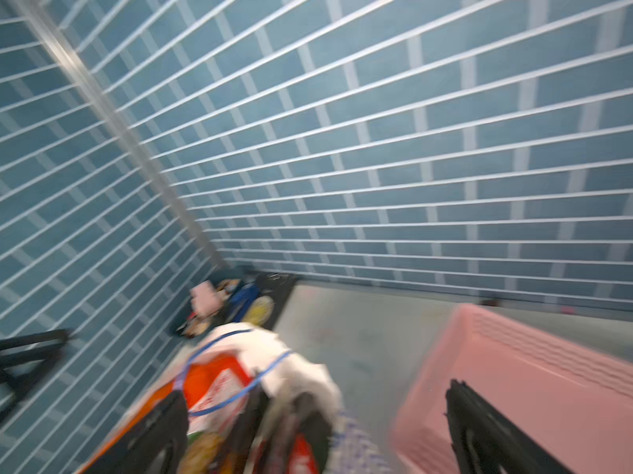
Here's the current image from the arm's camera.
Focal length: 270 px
Guess how far the spot at pixel x=321, y=154 is from the lens. Round it.

~53cm.

Guess how far the spot at pixel x=35, y=172 is from the lens. Round it.

~57cm.

Guess how far the spot at pixel x=359, y=116 is from the lens. Round it.

~45cm.

Guess how far the spot at pixel x=44, y=426 is from the lens. Round it.

~57cm.

Guess how far the spot at pixel x=193, y=421 is from the lens. Round it.

~33cm.

Guess how far the spot at pixel x=491, y=264 is from the lens. Round it.

~51cm.

